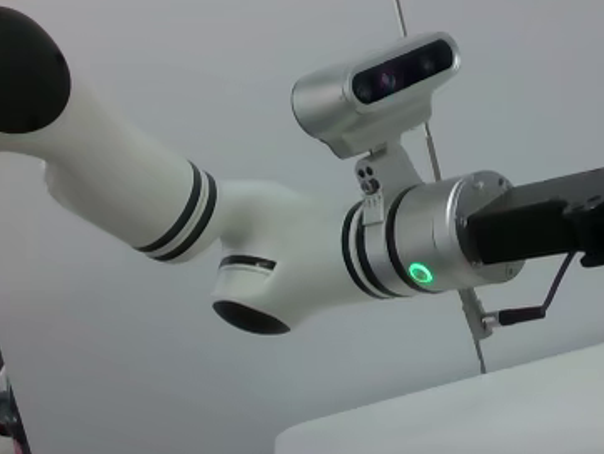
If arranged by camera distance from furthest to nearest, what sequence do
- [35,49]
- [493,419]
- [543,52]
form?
[543,52] > [493,419] > [35,49]

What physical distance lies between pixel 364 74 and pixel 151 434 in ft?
1.517

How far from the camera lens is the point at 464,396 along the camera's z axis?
0.818m

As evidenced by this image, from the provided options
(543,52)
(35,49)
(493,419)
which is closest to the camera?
(35,49)

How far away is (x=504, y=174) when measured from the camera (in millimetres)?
867

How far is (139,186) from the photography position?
0.578 metres

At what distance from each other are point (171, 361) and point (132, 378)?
3.5cm

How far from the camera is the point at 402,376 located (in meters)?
0.884

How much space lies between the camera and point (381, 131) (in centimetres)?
56.7

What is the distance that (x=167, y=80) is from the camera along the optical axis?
0.851 m

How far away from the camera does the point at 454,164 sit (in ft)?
2.838

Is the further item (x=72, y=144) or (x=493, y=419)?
(x=493, y=419)

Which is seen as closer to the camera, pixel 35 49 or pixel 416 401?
pixel 35 49

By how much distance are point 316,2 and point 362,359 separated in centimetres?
30.8

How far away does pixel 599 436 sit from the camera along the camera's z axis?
658mm

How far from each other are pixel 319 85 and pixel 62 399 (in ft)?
1.480

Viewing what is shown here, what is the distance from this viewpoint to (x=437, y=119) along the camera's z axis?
0.860m

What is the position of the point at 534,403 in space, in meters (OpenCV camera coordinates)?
(0.177, 0.135, 0.757)

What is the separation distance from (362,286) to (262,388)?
0.314m

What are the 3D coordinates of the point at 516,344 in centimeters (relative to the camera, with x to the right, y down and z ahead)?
(19.0, 10.5, 88.1)

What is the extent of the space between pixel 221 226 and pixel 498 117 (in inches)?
13.20

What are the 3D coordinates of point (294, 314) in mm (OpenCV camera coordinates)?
(-5, 55, 635)

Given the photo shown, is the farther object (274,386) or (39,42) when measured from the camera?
(274,386)
